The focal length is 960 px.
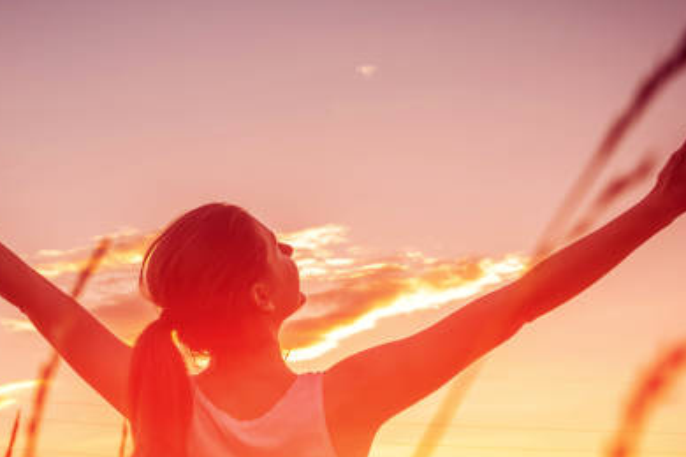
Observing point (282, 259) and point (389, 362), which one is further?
point (282, 259)

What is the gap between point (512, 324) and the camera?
96.8 inches

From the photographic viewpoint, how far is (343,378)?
270 cm

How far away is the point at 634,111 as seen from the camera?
1484mm

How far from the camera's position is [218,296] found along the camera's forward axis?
2958mm

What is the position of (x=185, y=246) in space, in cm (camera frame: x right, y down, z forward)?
(-49, 6, 298)

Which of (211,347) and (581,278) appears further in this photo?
(211,347)

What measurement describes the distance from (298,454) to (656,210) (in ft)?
3.97

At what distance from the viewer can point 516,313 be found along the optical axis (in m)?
2.45

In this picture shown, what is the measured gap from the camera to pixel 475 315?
2.48 metres

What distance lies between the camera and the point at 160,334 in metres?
3.04

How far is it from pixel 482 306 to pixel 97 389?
140cm

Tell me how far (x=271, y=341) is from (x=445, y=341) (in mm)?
732

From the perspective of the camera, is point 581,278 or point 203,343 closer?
point 581,278

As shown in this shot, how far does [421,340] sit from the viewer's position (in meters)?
2.53

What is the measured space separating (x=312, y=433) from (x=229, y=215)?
744mm

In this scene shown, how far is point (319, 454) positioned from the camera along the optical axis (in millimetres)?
2738

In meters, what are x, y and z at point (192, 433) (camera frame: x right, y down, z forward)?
(-0.46, 0.63, 2.91)

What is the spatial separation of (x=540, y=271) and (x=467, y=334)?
26cm

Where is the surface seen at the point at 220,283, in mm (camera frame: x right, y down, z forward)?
(-381, 172, 2962)

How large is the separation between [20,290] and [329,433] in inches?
48.3
